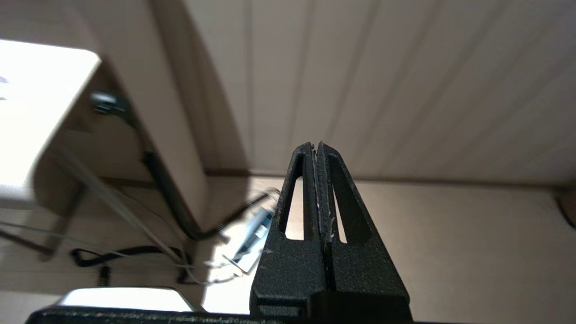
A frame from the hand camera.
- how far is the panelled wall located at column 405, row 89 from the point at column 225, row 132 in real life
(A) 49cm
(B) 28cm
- (A) 49cm
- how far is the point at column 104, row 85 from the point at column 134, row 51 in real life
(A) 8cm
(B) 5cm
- (A) 8cm
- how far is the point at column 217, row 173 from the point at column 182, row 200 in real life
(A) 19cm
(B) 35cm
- (B) 35cm
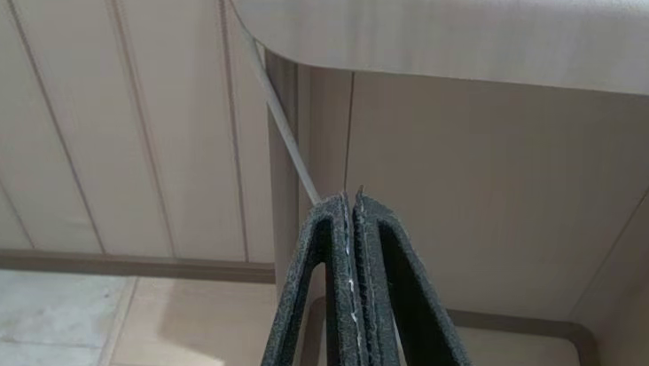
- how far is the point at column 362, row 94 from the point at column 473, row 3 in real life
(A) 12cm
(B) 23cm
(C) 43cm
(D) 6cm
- (C) 43cm
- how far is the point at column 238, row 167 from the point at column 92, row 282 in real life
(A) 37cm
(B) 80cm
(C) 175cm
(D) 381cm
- (A) 37cm
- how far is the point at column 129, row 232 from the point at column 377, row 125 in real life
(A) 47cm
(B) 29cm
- (A) 47cm
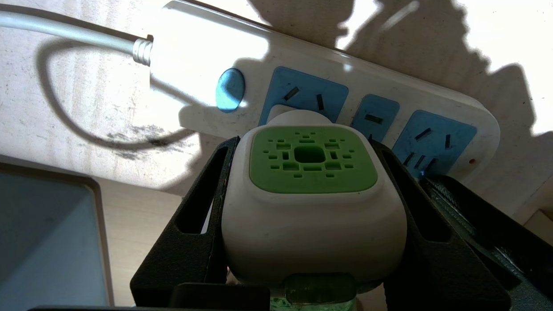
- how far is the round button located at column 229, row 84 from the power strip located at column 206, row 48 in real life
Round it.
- 2cm
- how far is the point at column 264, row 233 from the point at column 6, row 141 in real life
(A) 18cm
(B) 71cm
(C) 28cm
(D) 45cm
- (A) 18cm
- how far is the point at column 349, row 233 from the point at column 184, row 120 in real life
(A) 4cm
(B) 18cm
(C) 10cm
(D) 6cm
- (C) 10cm
